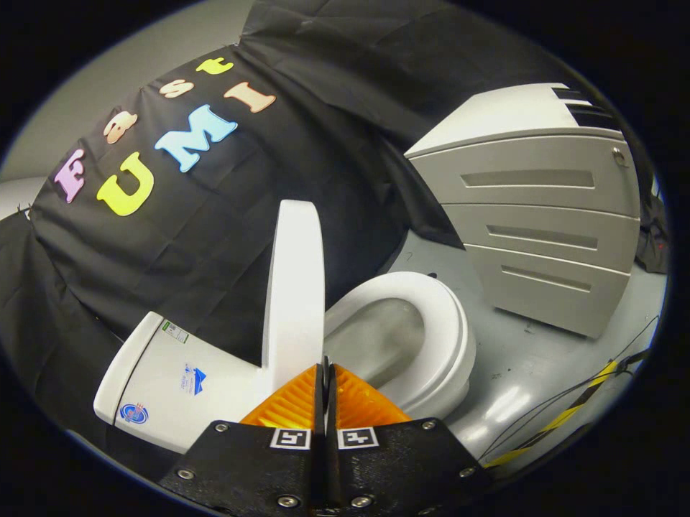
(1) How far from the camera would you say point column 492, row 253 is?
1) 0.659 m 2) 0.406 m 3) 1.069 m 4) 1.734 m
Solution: 2) 0.406 m
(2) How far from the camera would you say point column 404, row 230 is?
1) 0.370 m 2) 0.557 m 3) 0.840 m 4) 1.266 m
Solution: 4) 1.266 m
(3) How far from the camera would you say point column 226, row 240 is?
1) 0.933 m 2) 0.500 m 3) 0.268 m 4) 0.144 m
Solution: 1) 0.933 m
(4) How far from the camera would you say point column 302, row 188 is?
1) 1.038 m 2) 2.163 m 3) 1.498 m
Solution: 1) 1.038 m
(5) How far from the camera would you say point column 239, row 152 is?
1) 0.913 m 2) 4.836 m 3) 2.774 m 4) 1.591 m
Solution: 1) 0.913 m
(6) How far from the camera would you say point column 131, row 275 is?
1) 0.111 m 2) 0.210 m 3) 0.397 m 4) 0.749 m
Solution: 4) 0.749 m
